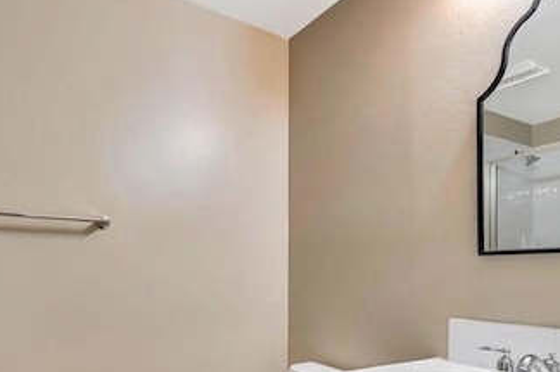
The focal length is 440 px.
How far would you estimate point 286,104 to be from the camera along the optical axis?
91.4 inches

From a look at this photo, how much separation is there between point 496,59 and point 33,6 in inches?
61.6

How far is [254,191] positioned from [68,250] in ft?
3.11

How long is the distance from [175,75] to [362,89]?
0.78 m

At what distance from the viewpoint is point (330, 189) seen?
2045 millimetres

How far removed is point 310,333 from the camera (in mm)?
2045

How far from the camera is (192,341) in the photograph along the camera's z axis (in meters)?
1.81

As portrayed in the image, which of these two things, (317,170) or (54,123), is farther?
(317,170)

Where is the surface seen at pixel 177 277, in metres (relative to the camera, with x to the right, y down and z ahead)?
(-0.45, 0.40, 1.80)

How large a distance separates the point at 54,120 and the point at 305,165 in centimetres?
116

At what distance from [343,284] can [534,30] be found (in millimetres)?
1042

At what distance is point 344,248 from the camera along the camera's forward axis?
1.94 meters

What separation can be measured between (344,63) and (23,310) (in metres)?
1.65

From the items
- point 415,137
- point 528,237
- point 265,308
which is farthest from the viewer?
point 265,308

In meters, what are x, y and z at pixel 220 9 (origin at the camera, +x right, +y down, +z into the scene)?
(-0.29, -0.78, 2.09)

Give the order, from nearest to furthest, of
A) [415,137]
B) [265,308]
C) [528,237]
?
[528,237]
[415,137]
[265,308]

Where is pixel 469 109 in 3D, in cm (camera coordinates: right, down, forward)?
(58, -23, 162)

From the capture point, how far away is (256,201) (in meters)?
2.15

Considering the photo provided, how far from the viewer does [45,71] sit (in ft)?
5.05

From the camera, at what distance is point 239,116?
2129 mm

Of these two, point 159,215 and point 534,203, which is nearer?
point 534,203

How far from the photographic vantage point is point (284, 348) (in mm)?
2135

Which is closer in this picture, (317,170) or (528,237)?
(528,237)
